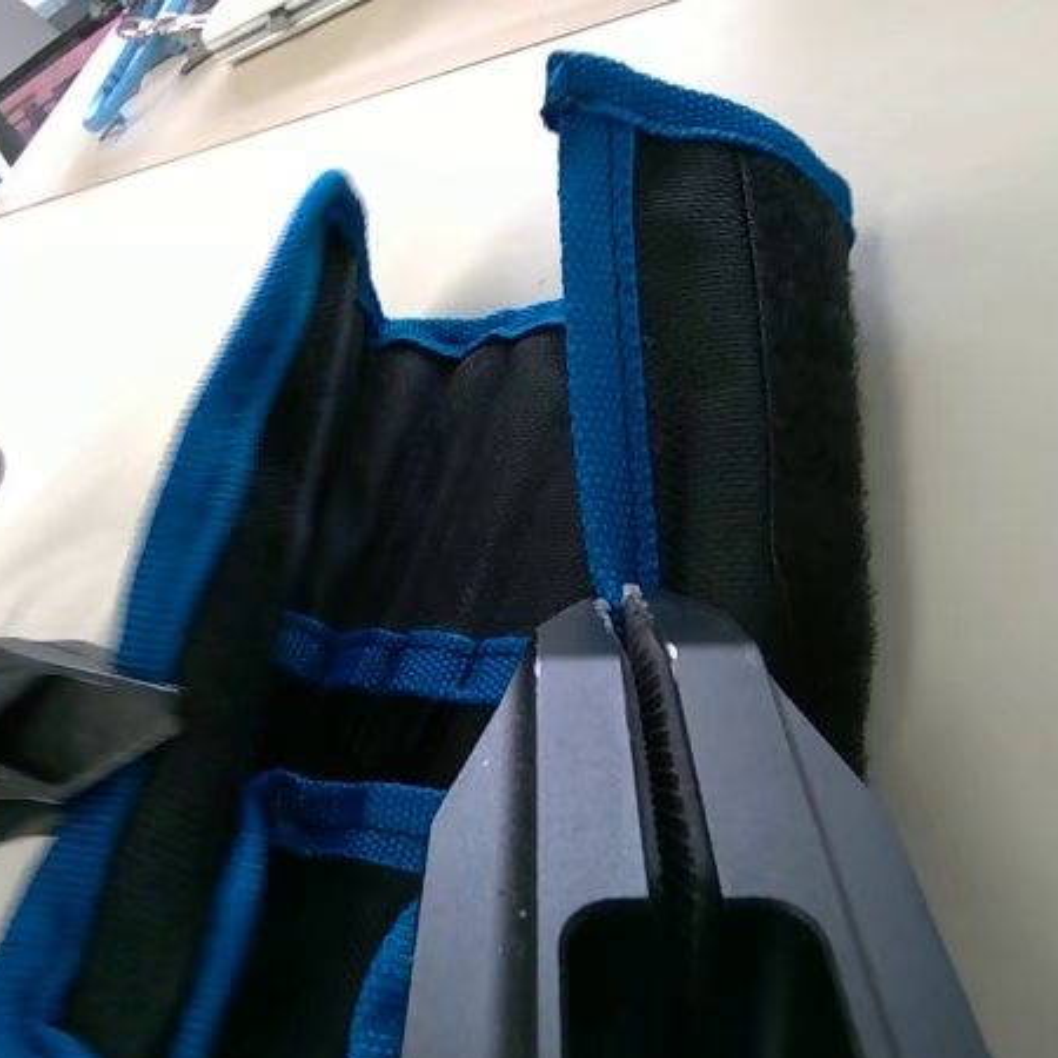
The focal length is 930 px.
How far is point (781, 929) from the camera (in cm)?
5.9
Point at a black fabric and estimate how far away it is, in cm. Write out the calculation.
Position in the image: (744, 245)
Opposite edges: (655, 460), (859, 446)
Size in pixels = √((859 − 655)² + (460 − 446)²) = 204 px
Physical size ≈ 2.6 cm
Distance = focal length × physical size ÷ size in pixels = 930 × 2.6 ÷ 204 = 11.9 cm
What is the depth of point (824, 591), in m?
0.111
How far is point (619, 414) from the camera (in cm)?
11.7
